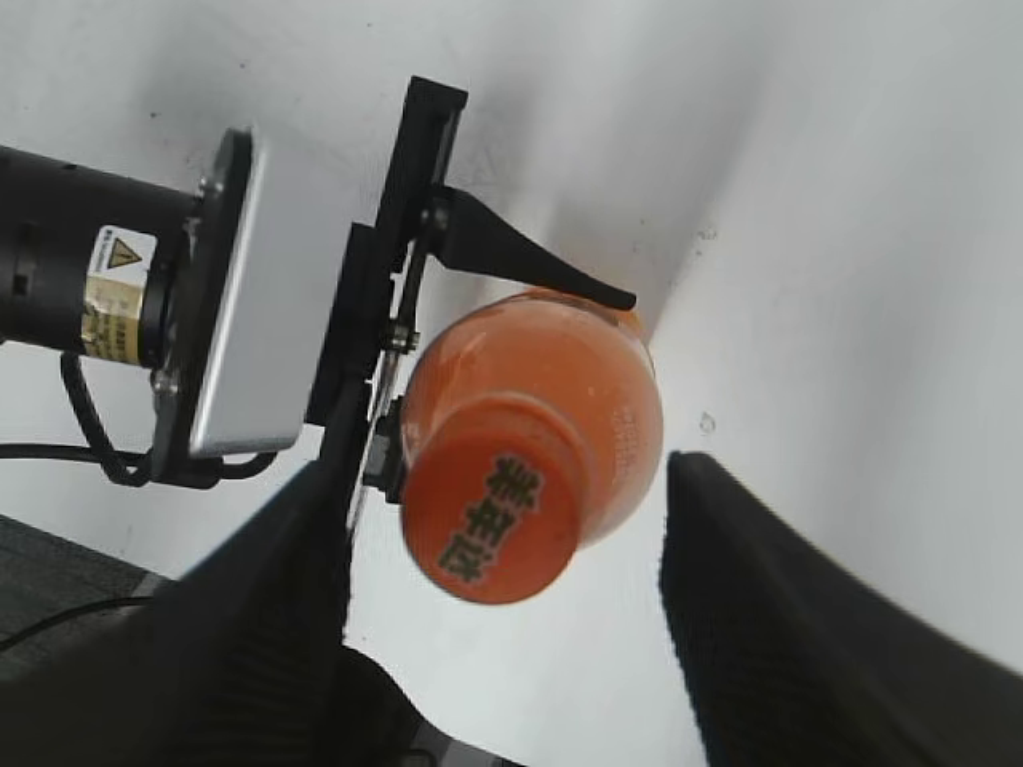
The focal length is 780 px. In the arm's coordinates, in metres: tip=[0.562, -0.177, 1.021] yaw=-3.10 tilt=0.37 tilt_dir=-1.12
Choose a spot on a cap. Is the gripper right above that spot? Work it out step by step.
Cap: pixel (489, 520)
Spot straight below the gripper: (508, 515)
Error right in the image: about -0.003 m
Error up in the image: about -0.001 m
Image right, in the arm's axes = (cos(yaw), sin(yaw)) = (cos(-3.10), sin(-3.10)) = (-0.999, -0.042)
Image up, in the arm's axes = (-sin(yaw), cos(yaw)) = (0.042, -0.999)
Move = error right * image right + error up * image up = -0.003 * (-0.999, -0.042) + (-0.001) * (0.042, -0.999) = (0.003, 0.001) m
Target = tip + move = (0.562, -0.177) + (0.003, 0.001) = (0.565, -0.176) m
Length of the move = sqrt(0.003^2 + 0.001^2) = 0.003 m
Lined up (within 0.02 m)? 0.003 < 0.02, so yes
